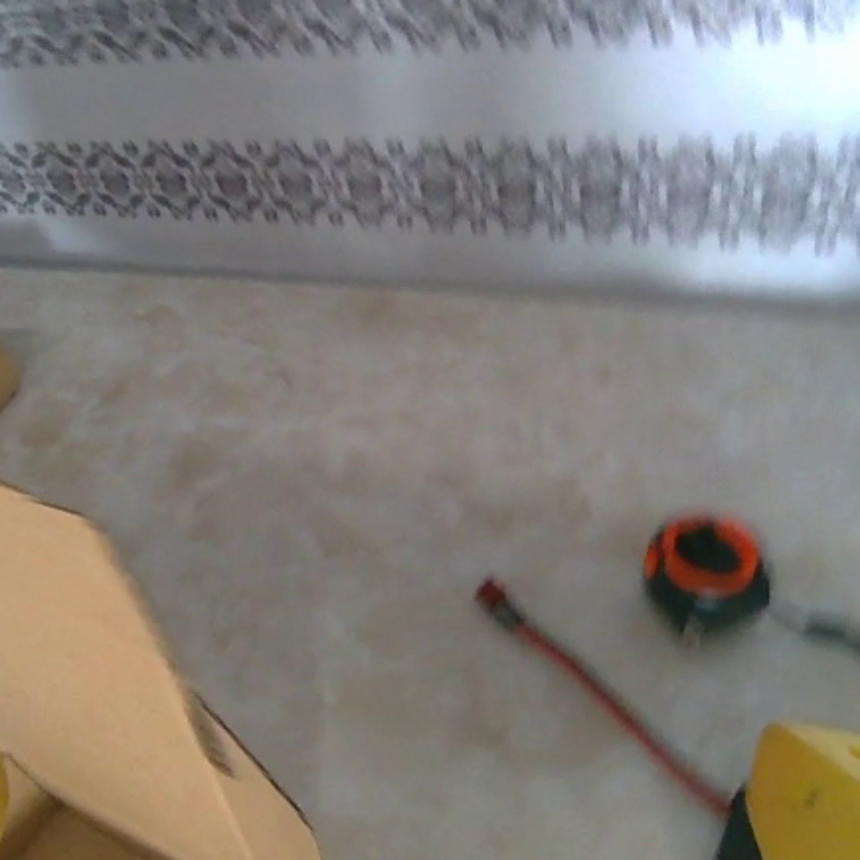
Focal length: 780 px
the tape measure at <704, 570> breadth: 5.5 cm
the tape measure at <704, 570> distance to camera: 36.5 cm
